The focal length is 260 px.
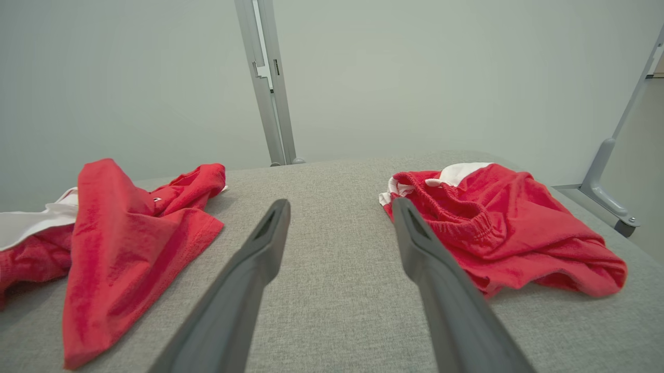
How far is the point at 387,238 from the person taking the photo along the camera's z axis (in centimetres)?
26.1

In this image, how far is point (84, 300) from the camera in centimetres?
18.0

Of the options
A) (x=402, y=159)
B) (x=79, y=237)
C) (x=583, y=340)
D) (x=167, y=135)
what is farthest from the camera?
(x=167, y=135)

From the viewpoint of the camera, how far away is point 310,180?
1.235 feet

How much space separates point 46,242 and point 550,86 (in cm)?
101.1

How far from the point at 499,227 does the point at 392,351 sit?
139mm

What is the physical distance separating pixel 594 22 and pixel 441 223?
0.799 m

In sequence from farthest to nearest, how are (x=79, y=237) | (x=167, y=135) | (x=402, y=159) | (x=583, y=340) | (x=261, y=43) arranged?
1. (x=167, y=135)
2. (x=261, y=43)
3. (x=402, y=159)
4. (x=79, y=237)
5. (x=583, y=340)

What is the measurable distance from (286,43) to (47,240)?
1.840 ft

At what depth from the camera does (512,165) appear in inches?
16.46

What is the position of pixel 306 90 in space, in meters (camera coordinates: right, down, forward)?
(-0.062, -0.244, 0.654)

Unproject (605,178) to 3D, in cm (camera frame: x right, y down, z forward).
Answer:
(87.0, -2.4, 77.0)

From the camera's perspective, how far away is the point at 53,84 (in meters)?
0.596

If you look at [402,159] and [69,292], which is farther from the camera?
[402,159]

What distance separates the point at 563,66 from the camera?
2.091ft

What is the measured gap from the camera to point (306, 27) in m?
0.582

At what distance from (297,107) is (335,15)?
230 mm

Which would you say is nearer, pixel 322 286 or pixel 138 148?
pixel 322 286

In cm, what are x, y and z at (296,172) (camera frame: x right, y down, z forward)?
(-5.4, -2.1, 40.6)

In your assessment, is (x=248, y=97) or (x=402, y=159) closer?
(x=402, y=159)

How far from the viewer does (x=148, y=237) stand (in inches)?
8.18

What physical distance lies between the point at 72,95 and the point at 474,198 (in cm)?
90.7

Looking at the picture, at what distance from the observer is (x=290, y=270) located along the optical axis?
233 millimetres
